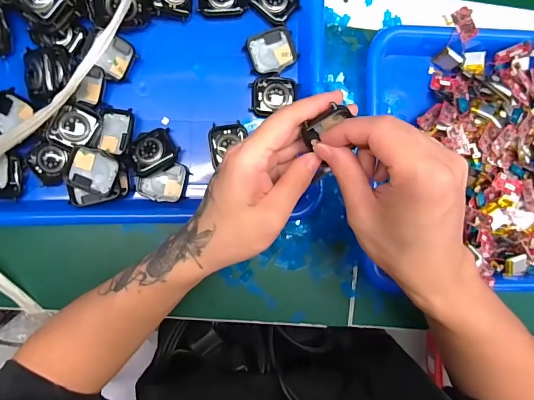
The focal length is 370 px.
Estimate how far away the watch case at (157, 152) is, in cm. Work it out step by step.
Edge pixels: (133, 166), (179, 148)
True size: about 4.6 cm
Size in pixels = sqrt((179 - 133)^2 + (166 - 148)^2) = 49 px
Distance = focal length * true size / size in pixels = 370 * 4.6 / 49 = 34.7 cm
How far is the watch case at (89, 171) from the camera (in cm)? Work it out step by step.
Edge pixels: (68, 161), (116, 179)
True size: about 4.5 cm
Size in pixels = sqrt((116 - 68)^2 + (179 - 161)^2) = 51 px
Distance = focal length * true size / size in pixels = 370 * 4.5 / 51 = 32.6 cm
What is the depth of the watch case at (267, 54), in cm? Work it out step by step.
Edge pixels: (250, 60), (294, 44)
True size: about 4.5 cm
Size in pixels = sqrt((294 - 250)^2 + (60 - 44)^2) = 47 px
Distance = focal length * true size / size in pixels = 370 * 4.5 / 47 = 35.4 cm
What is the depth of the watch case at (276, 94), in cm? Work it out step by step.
Edge pixels: (251, 96), (297, 96)
True size: about 4.3 cm
Size in pixels = 297 - 251 = 46 px
Distance = focal length * true size / size in pixels = 370 * 4.3 / 46 = 34.6 cm
